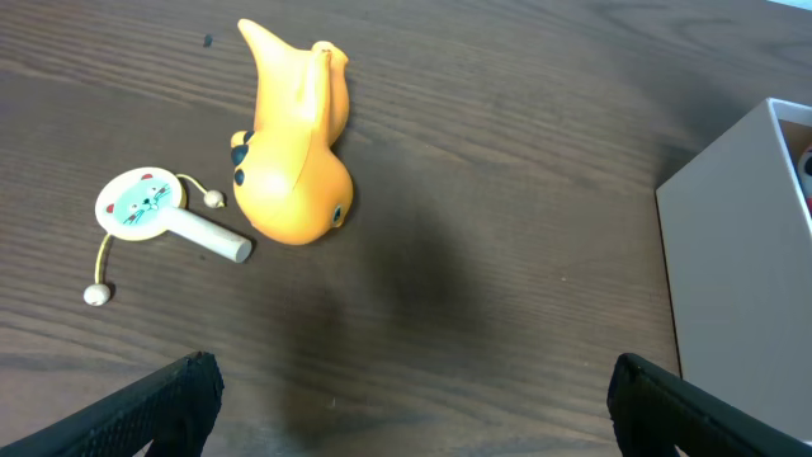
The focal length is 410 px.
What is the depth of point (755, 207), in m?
0.22
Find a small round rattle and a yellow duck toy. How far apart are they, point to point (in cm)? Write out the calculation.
Small round rattle: pixel (142, 198), depth ~ 25.7 cm
Yellow duck toy: pixel (292, 177), depth ~ 21.6 cm
Gap in the image plane ~ 10.6 cm
Depth gap = 25.7 - 21.6 = 4.1 cm
Total distance = sqrt(gap in the image plane**2 + depth gap**2) = sqrt(10.6**2 + 4.1**2) = 11.4 cm
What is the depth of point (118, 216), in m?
0.25
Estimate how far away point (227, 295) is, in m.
0.24
